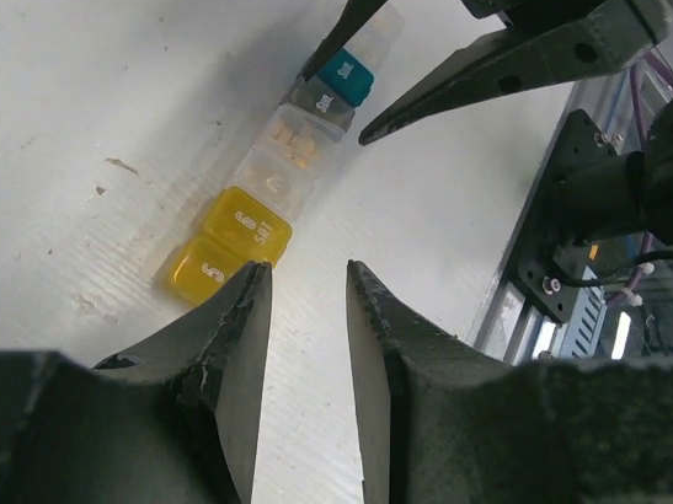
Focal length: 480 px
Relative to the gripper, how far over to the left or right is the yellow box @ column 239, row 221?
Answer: Left: 3.3 centimetres
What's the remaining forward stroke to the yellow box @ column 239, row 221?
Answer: 6.3 centimetres
